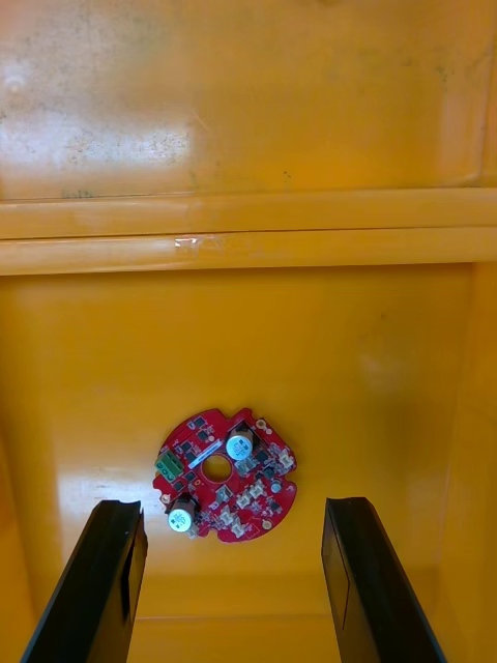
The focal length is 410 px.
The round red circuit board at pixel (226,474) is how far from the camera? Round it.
about 0.27 m
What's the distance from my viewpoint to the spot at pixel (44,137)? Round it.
about 0.22 m
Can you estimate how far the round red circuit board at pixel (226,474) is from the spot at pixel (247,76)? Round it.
about 0.24 m
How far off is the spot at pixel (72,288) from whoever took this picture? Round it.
about 0.24 m
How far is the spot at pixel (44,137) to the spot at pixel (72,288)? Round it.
about 0.08 m
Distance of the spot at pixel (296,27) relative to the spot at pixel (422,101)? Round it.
about 0.08 m
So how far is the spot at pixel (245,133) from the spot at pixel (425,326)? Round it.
about 0.15 m
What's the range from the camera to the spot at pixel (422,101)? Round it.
about 0.22 m
